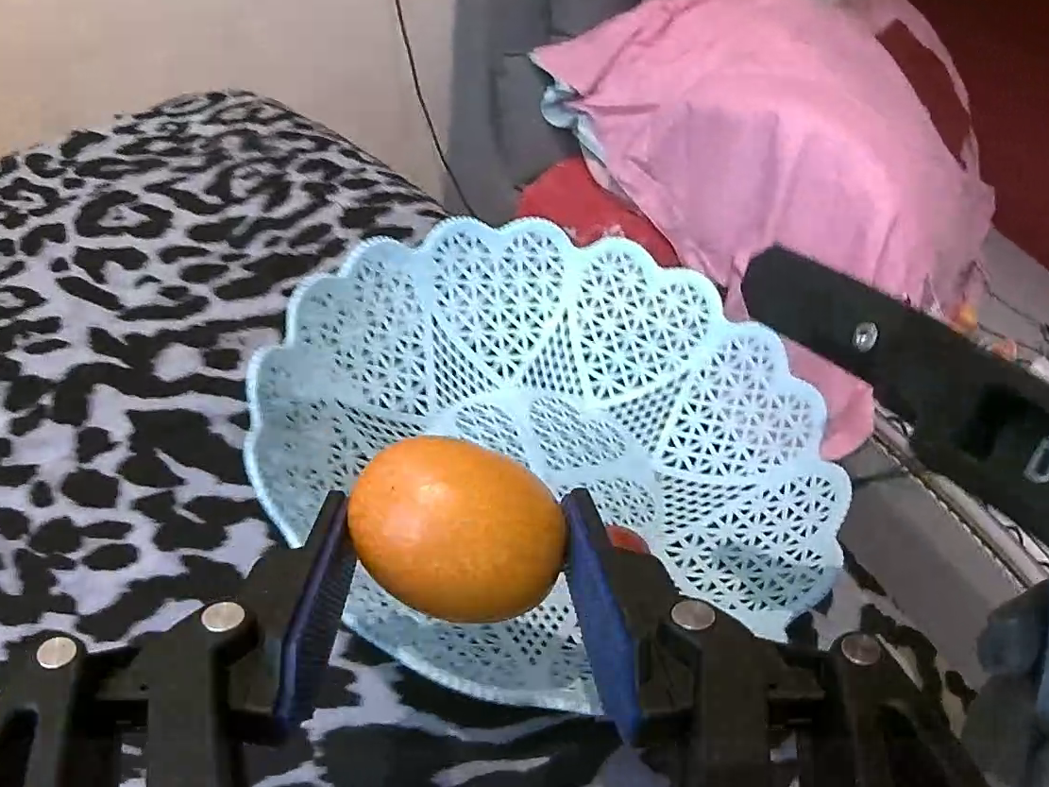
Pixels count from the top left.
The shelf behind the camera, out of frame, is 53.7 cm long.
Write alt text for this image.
A two-jaw gripper holds an orange, rounded fruit over a light blue lattice basket on a patterned cloth.
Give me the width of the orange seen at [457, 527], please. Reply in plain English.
About 1.7 inches.
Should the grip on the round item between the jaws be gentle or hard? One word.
Gentle
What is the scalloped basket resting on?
a black-and-white animal-print cloth
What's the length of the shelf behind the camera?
53.7 cm
